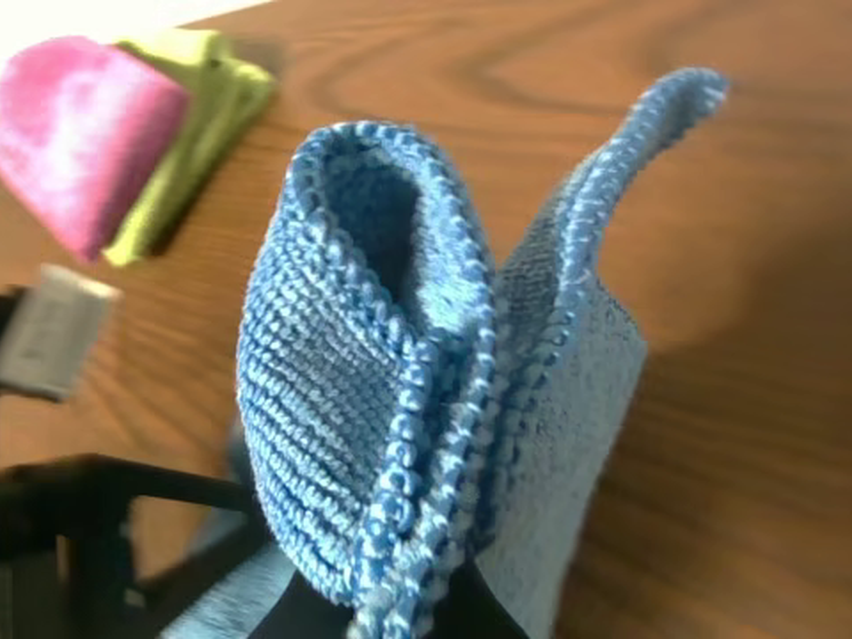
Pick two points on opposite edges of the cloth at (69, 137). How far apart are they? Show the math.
True span ≈ 12.3 cm
Edge pixels: (27, 206), (121, 52)
Span in pixels = √((121 − 27)² + (206 − 52)²) = 180 px
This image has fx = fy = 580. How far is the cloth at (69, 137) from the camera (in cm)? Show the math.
Depth = focal length × true span / span in pixels = 580 × 12.3 / 180 = 39.6 cm
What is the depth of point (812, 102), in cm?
20.7
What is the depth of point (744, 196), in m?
0.206
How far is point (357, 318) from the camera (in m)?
0.094
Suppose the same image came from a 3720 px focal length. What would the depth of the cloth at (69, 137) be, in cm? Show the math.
Depth = focal length × true span / span in pixels = 3720 × 12.3 / 180 = 254.2 cm
